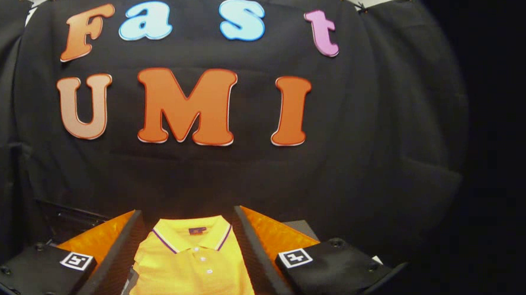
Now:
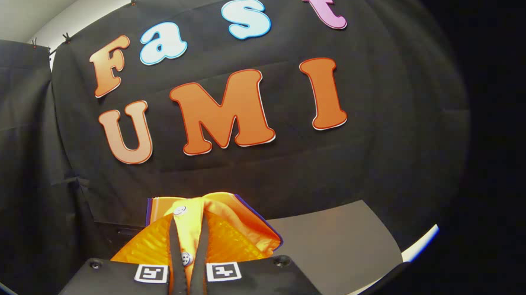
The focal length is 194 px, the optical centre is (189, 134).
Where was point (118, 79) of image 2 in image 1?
[89, 47]
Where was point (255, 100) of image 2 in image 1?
[222, 101]
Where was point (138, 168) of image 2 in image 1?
[87, 144]
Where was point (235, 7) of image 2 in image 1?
[235, 6]
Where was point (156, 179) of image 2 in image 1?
[103, 159]
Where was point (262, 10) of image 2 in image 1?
[261, 17]
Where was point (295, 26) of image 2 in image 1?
[287, 41]
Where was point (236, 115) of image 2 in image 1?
[199, 112]
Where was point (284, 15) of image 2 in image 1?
[280, 28]
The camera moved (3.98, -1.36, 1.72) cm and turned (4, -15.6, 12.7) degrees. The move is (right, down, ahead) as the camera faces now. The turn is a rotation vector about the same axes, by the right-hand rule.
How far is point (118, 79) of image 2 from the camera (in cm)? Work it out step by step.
In image 1: (89, 47)
Lens distortion: too large to triangulate
Depth ≈ 94.3 cm
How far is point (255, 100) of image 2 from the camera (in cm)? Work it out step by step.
In image 1: (222, 101)
Lens distortion: too large to triangulate
Depth ≈ 71.1 cm
